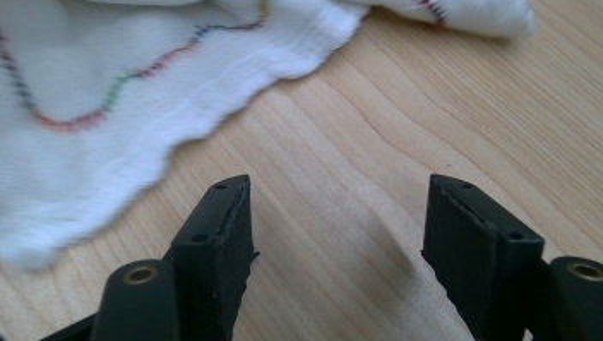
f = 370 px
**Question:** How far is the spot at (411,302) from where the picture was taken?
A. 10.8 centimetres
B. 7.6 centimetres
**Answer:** A.

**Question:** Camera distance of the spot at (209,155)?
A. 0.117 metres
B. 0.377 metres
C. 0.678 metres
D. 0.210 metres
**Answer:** A.

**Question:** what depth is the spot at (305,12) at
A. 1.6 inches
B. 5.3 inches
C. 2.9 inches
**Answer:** B.

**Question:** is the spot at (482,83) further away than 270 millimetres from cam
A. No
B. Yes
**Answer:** A.

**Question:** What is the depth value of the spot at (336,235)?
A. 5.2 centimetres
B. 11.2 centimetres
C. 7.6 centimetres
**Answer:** B.

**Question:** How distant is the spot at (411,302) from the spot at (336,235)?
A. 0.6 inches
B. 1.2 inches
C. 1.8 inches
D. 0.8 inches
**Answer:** B.

